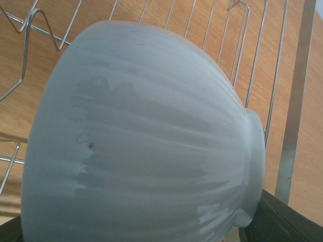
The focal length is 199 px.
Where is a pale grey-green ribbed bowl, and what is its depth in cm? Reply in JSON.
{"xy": [147, 141], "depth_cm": 6.2}
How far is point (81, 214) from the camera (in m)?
0.058
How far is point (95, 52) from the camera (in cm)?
6.8
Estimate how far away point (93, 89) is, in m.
0.062
